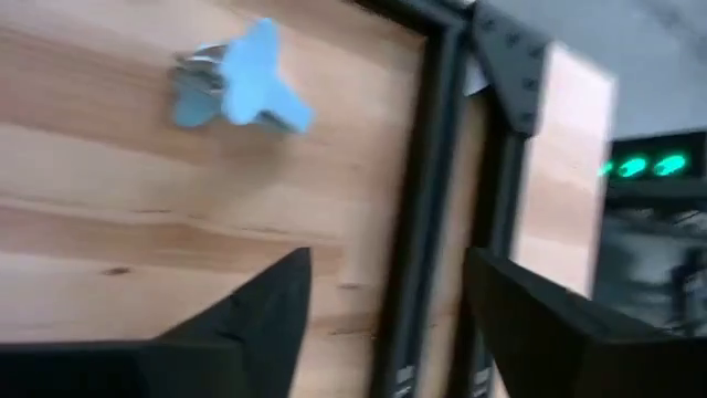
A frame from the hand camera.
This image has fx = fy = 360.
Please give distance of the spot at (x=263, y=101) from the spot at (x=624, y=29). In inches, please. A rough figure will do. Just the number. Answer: 94
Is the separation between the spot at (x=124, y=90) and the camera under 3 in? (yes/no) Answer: no
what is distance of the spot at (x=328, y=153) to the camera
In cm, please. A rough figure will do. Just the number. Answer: 18
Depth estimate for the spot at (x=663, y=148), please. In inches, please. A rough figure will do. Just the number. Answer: 50
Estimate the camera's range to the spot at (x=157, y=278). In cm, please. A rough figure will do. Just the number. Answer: 15
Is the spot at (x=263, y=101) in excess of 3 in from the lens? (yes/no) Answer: yes
